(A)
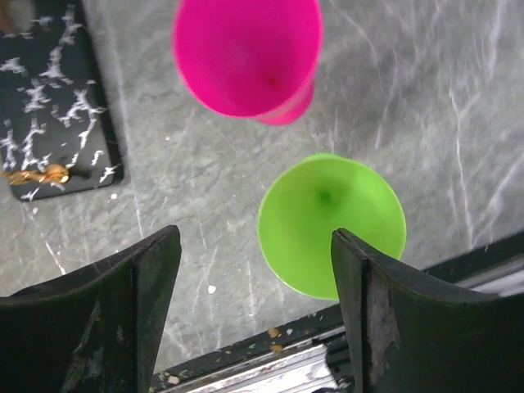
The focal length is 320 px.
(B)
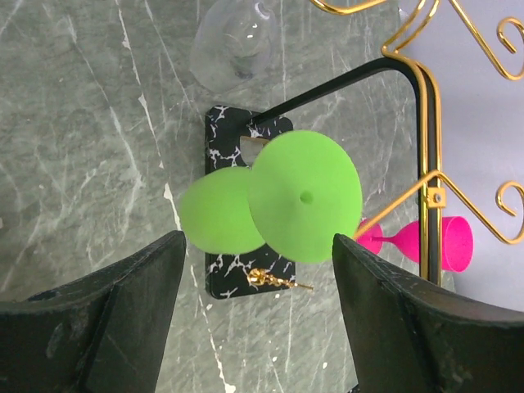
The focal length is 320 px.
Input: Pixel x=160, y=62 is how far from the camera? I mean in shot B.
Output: 418 millimeters
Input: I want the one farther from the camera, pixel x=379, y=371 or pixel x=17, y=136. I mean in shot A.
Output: Pixel x=17, y=136
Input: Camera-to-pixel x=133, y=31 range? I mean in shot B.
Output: 401 millimeters
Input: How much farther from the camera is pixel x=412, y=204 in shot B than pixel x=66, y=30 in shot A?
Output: 350 millimeters
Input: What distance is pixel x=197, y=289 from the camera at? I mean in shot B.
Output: 427 millimeters
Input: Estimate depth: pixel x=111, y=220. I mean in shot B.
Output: 377 millimeters
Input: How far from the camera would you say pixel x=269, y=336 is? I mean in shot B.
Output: 482 millimeters
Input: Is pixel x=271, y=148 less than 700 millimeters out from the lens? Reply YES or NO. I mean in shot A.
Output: YES
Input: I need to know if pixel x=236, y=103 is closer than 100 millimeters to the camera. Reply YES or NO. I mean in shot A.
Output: NO
